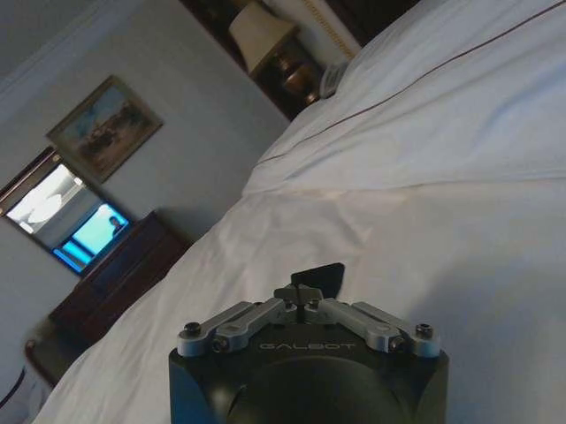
the spot at pixel (33, 400) depth from viewpoint: 2.6 meters
the white duvet located at (442, 222) depth from viewpoint: 0.3 meters
the spot at pixel (203, 107) depth from viewpoint: 3.3 meters
the spot at pixel (75, 366) depth from viewpoint: 1.3 meters
the spot at pixel (331, 131) depth from viewpoint: 0.6 meters
the spot at pixel (462, 406) depth from viewpoint: 0.2 meters
